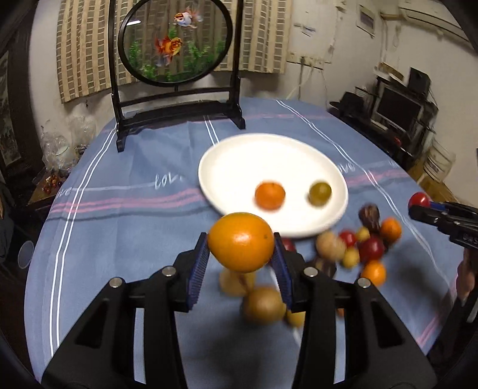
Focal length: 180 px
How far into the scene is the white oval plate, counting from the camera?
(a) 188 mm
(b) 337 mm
(b) 337 mm
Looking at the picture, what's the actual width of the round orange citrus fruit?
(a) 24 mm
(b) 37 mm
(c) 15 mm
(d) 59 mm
(b) 37 mm
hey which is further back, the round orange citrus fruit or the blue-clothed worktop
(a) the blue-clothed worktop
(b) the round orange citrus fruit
(a) the blue-clothed worktop
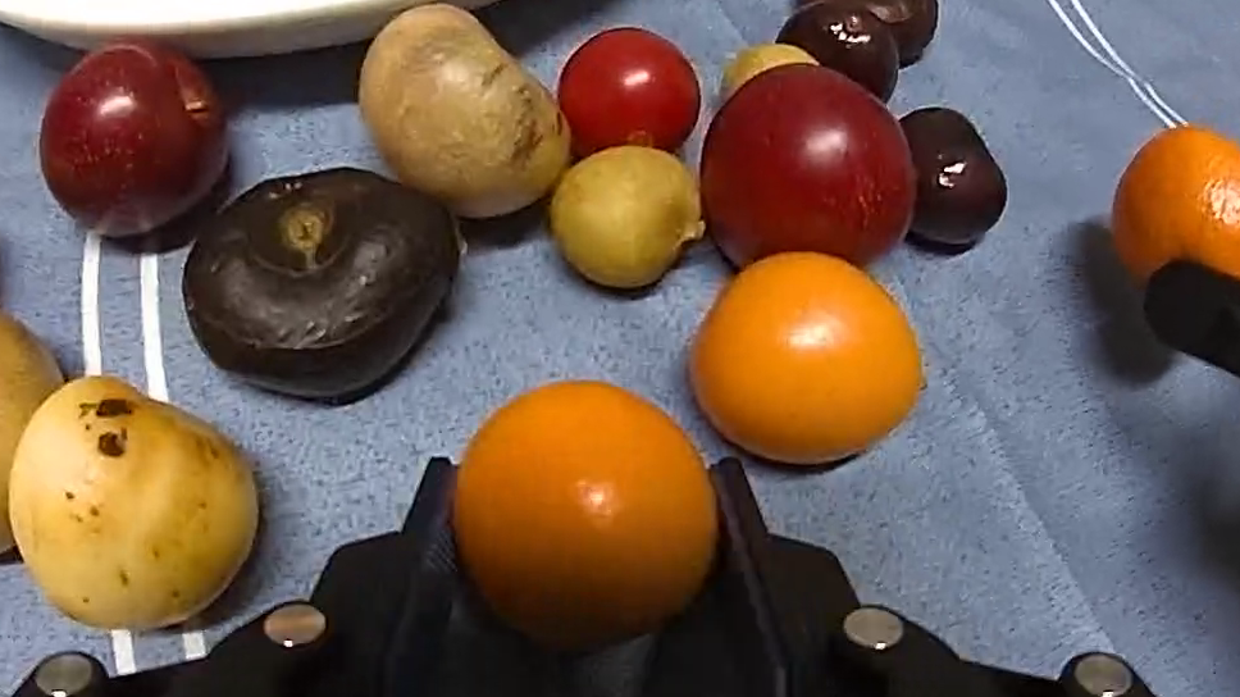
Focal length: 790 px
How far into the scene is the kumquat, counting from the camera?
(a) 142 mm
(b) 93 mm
(b) 93 mm
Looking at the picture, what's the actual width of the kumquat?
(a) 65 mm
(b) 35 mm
(b) 35 mm
